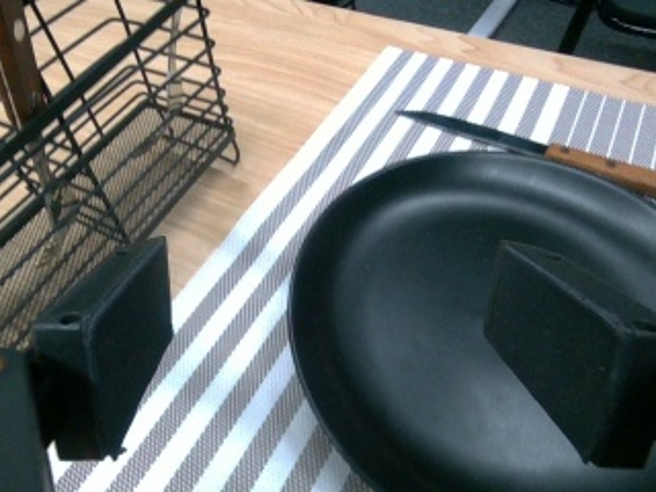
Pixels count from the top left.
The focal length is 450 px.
Input: Point to a knife. (Use None if it's out of view.)
Output: (566, 154)
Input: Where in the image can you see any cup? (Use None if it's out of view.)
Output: None
Input: Report the depth value at pixel (568, 249). Round it. Say it as you would aloud.
Output: Twenty-six centimetres.
